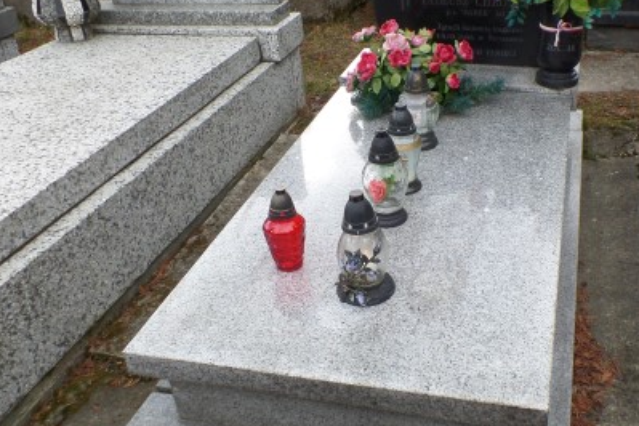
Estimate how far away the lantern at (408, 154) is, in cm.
193.5
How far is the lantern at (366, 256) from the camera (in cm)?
155.6
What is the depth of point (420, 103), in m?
2.106
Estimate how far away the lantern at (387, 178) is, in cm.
180.5
